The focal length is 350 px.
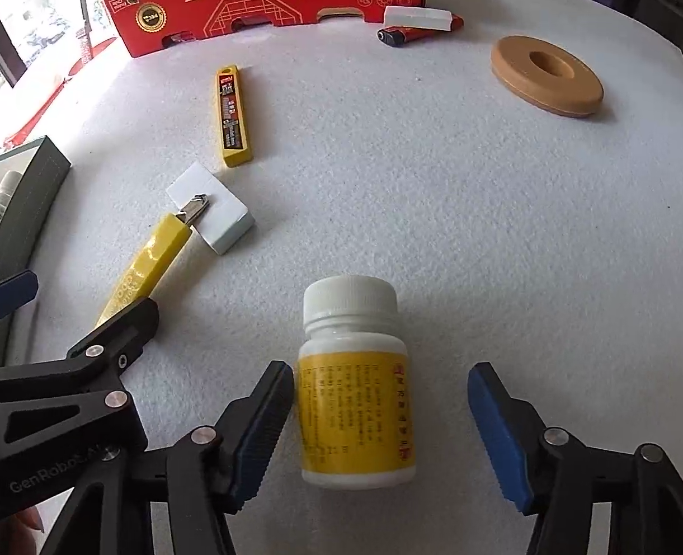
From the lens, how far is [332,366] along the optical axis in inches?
3.70

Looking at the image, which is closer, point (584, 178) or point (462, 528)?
point (462, 528)

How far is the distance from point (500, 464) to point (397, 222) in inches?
4.10

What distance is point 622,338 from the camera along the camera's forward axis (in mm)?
115

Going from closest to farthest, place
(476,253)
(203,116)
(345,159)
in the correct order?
(476,253)
(345,159)
(203,116)

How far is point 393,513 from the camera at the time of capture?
0.10 meters

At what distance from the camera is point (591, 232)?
0.14 m

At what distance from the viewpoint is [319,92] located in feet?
0.61

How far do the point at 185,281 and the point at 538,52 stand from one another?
0.861ft

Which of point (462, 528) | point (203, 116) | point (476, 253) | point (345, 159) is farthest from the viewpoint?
point (203, 116)

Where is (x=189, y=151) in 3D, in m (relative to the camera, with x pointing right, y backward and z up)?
(-0.090, -0.179, 0.073)

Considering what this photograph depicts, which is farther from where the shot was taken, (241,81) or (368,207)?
(241,81)

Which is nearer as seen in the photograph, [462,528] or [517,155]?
[462,528]

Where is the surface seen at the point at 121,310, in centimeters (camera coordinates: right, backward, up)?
(-9.0, -11.9, -1.3)

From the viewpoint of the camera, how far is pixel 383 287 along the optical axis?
11.0 centimetres

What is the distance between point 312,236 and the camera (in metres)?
0.15

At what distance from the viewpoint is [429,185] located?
15.3cm

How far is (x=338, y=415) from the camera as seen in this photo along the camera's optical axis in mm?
90

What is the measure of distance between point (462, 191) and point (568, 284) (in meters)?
0.07

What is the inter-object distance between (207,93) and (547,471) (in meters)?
0.26

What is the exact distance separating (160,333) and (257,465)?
0.09 metres

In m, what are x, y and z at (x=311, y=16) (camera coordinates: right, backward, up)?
(-0.031, -0.223, 0.213)

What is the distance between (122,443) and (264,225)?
10.7cm
